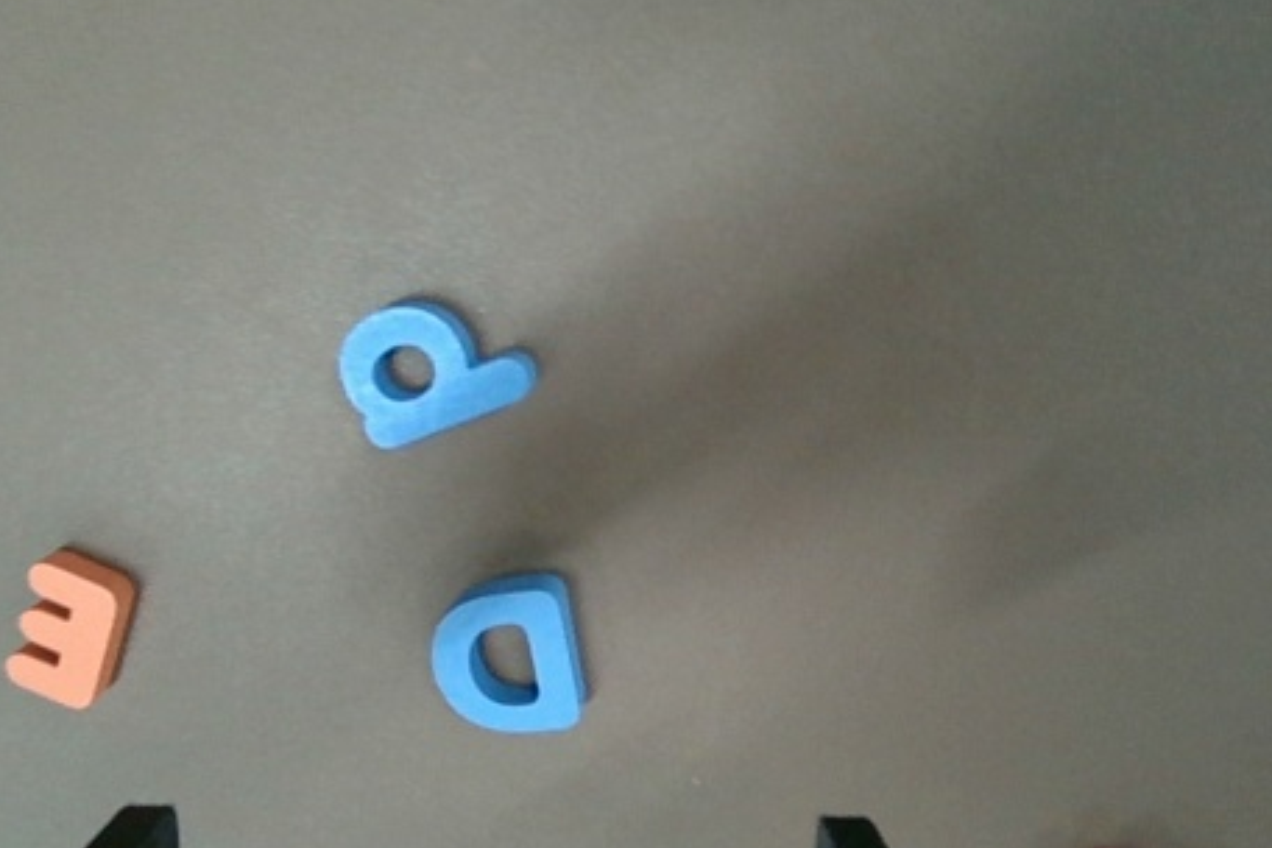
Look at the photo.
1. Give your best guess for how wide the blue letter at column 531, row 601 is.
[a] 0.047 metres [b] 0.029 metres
b
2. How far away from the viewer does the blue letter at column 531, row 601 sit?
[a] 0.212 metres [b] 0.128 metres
a
